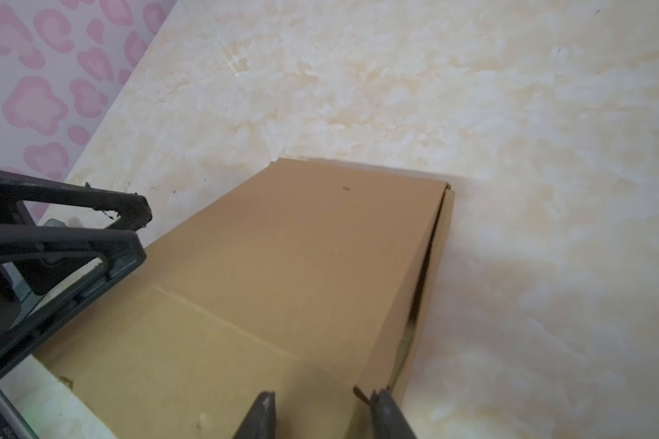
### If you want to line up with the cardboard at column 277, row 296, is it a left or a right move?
Left, as far as I can tell.

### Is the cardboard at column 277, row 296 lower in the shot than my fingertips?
No.

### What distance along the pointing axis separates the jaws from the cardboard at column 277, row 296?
Something like 1.9 inches.

